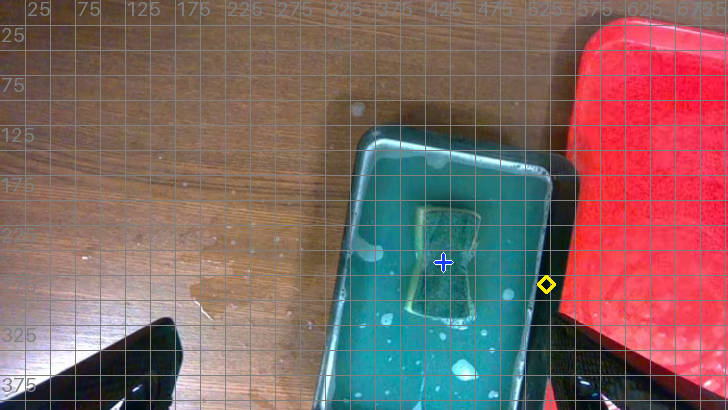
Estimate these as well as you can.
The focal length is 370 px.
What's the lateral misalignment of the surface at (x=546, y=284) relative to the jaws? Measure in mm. right by 161
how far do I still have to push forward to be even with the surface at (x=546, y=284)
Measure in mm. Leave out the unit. 193
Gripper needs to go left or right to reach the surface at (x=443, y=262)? right
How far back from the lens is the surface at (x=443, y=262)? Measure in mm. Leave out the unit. 324
